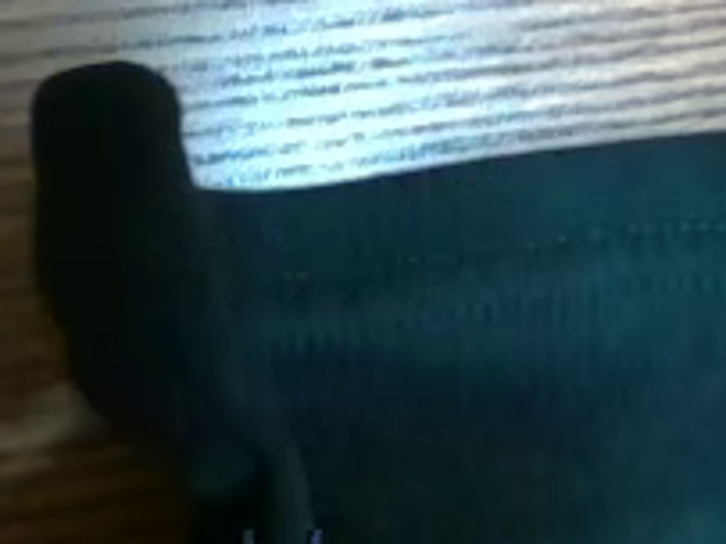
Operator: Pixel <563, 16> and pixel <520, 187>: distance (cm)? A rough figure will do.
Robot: 2 centimeters
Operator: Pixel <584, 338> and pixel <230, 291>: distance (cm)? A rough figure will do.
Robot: 4 centimeters
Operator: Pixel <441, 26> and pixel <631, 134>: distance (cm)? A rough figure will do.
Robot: 3 centimeters
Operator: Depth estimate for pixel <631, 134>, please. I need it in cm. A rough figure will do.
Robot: 15 centimeters
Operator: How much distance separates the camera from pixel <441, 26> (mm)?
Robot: 139 millimeters
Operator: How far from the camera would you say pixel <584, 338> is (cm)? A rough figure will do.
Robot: 14 centimeters
